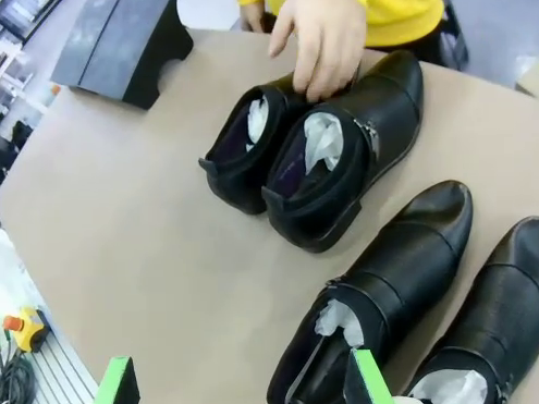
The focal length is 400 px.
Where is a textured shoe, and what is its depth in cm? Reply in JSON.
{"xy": [239, 162], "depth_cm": 40.9}
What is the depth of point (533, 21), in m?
1.098
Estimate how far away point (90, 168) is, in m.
0.715
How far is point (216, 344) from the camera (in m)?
0.441
